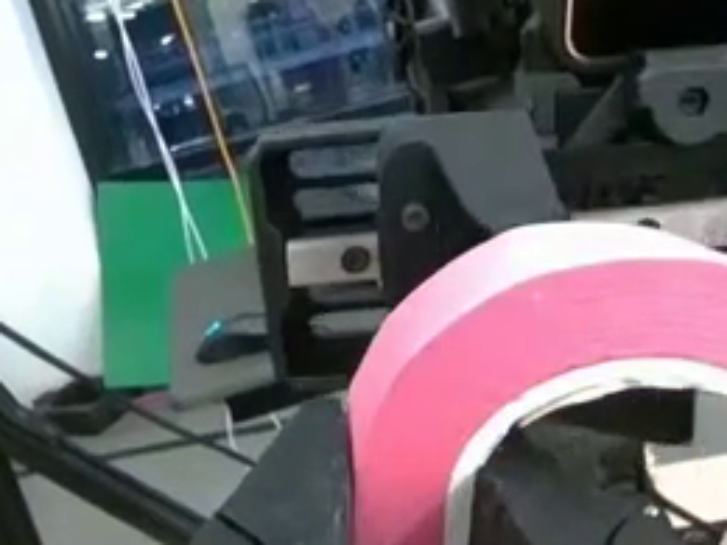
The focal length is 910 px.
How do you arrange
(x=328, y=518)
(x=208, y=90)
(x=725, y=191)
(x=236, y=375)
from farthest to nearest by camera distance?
(x=208, y=90), (x=236, y=375), (x=725, y=191), (x=328, y=518)

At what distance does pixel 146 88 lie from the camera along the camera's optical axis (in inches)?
142.47

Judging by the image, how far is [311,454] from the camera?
88mm

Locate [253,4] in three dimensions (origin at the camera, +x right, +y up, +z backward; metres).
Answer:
(-0.441, 1.059, -3.553)

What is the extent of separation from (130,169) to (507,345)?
3.797m

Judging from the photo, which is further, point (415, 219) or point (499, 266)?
point (415, 219)

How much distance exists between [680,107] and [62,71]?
12.238ft

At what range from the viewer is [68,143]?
11.896 ft

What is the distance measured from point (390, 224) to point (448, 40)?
0.416 feet

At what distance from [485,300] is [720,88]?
134 mm

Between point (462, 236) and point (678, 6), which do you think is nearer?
point (462, 236)

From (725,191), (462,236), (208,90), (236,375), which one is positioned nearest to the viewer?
(462,236)

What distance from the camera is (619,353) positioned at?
3.34 inches

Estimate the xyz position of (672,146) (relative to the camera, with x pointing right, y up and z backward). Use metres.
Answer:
(0.066, 0.027, -0.196)

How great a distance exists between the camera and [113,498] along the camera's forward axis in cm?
56.4

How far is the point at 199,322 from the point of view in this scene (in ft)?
3.754

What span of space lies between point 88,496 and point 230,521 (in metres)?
0.532

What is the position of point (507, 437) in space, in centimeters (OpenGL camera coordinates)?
(1.5, -1.7, -9.3)

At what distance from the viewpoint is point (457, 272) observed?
99mm

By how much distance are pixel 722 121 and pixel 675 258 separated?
124mm

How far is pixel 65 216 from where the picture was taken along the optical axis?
357.8cm

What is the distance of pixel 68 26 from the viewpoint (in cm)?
356.2

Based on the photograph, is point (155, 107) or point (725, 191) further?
point (155, 107)
